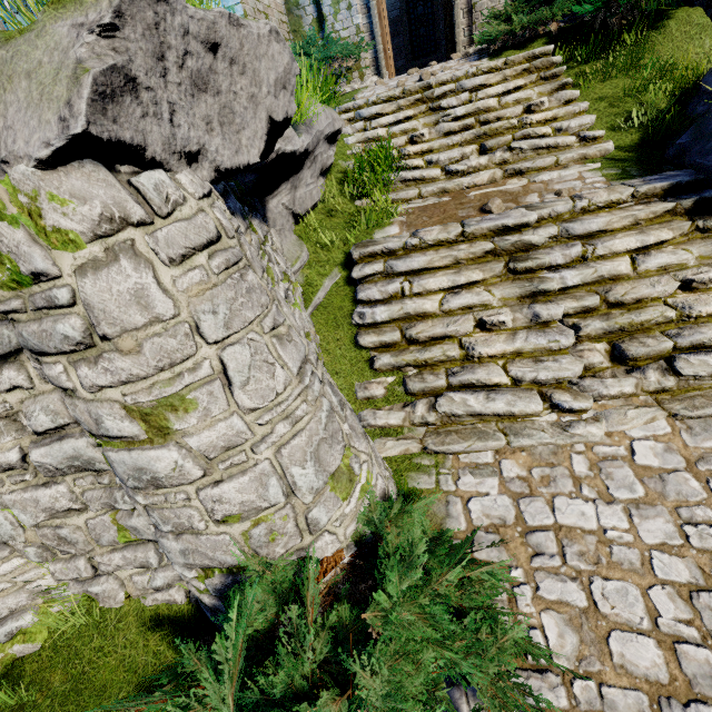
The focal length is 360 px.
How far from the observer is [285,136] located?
15.9 feet

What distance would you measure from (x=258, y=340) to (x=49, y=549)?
106 inches

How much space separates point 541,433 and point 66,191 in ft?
14.2

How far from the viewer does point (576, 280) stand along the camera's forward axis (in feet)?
14.6

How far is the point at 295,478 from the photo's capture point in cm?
256

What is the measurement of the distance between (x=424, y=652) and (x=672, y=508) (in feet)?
8.76

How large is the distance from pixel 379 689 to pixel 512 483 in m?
2.29

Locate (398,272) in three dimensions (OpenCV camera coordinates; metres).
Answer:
(0.62, -1.21, 5.12)

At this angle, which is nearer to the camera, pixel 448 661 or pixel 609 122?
pixel 448 661

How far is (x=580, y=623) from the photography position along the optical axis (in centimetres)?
268

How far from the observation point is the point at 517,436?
385 cm

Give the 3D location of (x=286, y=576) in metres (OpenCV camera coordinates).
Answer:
(-0.51, 1.62, 2.61)

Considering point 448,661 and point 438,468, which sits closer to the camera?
point 448,661

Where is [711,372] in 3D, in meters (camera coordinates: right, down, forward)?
(3.66, 0.17, 3.67)

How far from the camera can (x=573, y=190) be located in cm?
541

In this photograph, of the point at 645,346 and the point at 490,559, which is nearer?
the point at 490,559

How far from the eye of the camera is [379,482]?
333 cm

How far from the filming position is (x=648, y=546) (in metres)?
2.98

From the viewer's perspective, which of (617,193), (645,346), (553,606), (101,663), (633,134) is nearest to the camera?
(553,606)

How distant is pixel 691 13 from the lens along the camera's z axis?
257 inches

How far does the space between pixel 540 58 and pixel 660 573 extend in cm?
895

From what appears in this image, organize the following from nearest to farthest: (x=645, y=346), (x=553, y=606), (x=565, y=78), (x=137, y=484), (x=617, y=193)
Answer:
(x=137, y=484), (x=553, y=606), (x=645, y=346), (x=617, y=193), (x=565, y=78)

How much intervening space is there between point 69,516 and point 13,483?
48 centimetres
